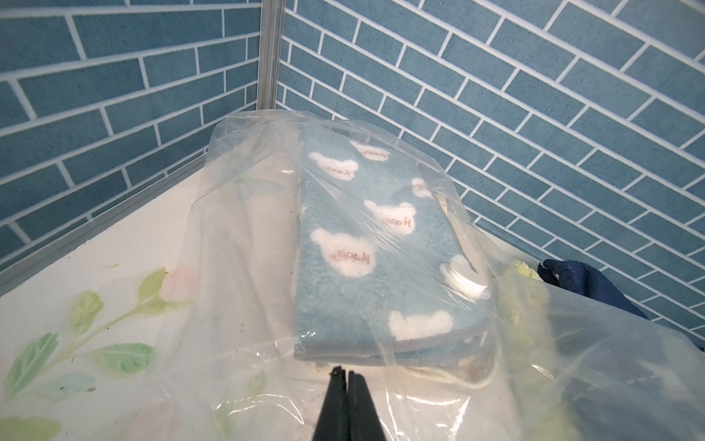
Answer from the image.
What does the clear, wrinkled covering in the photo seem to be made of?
It seems to be made of thin, see-through plastic.
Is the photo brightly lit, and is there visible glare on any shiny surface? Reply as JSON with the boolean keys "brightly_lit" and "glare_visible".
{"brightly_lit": true, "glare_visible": true}
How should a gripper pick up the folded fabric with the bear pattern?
Pinch a thick folded edge firmly and lift slowly, taking care not to snag or tear the loose plastic around it.
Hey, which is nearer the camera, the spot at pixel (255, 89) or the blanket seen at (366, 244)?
the blanket seen at (366, 244)
